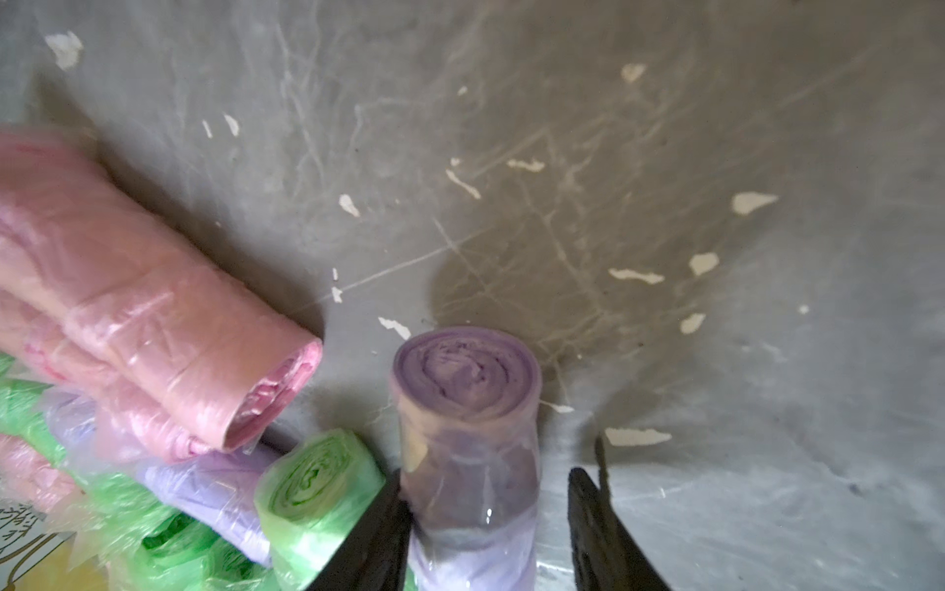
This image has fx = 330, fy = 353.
In this photo, with respect to the purple roll at (x=467, y=374), does the green roll at (x=316, y=491) appear left or right? -> Left.
From the green roll at (x=316, y=491), which vertical direction in the image leads to the purple roll at (x=467, y=374)? Say up or down. -> Up.
